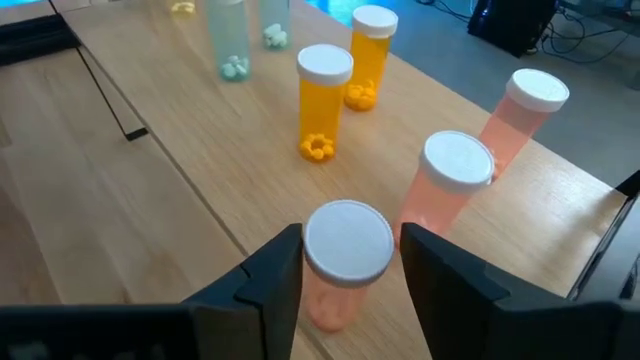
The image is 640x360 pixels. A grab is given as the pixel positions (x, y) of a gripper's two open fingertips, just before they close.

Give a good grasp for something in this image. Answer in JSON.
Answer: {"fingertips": [[390, 166], [489, 222]]}

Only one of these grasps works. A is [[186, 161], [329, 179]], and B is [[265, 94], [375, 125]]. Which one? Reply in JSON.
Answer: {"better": "B", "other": "misses"}

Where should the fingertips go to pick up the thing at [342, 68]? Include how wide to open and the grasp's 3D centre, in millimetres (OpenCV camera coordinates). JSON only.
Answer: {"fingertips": [[276, 105], [363, 115]], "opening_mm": 50, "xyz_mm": [-4, -40, 186]}

